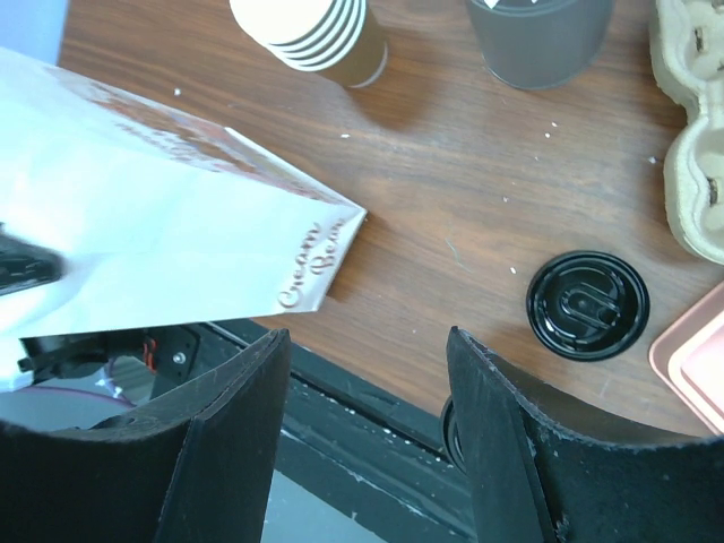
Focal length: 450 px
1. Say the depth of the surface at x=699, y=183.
11 in.
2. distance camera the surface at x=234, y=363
4 in.
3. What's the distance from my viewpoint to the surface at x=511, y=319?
16 in.
